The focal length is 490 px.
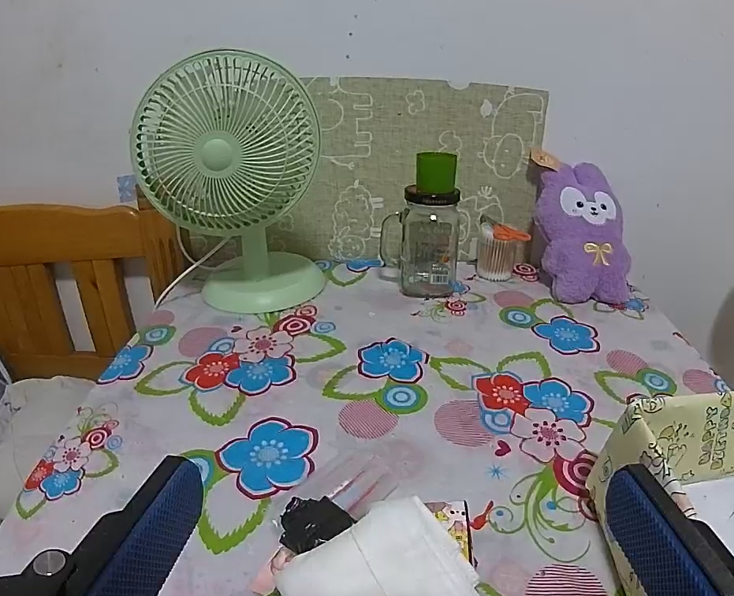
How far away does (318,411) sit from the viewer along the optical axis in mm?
432

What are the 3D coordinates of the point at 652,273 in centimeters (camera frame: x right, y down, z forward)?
(51.1, -4.9, 76.7)

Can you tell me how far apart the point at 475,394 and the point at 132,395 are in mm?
344

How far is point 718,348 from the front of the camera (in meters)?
0.830

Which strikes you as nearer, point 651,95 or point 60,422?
point 60,422

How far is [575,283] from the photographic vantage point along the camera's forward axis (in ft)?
2.023

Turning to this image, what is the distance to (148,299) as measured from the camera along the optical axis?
79.7 centimetres

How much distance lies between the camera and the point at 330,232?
2.484 feet

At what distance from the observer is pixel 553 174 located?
668mm

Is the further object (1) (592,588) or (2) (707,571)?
(1) (592,588)

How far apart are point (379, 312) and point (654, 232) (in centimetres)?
51.7

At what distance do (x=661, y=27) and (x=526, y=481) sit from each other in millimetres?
716

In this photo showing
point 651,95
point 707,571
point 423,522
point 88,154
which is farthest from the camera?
point 88,154

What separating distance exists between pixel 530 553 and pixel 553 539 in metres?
0.022

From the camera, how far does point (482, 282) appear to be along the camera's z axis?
2.249 feet

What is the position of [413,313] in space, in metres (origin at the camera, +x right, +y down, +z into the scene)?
(0.058, 0.019, 0.601)

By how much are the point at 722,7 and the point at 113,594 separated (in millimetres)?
976

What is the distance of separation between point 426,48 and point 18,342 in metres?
0.933

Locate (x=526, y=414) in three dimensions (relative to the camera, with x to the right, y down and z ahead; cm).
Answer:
(14.5, 10.6, 41.9)

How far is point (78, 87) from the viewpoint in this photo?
2.109ft

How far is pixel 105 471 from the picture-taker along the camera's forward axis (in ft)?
1.149

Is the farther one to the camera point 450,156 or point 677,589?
point 450,156

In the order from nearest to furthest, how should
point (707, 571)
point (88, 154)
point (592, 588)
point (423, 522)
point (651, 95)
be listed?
point (707, 571)
point (423, 522)
point (592, 588)
point (651, 95)
point (88, 154)
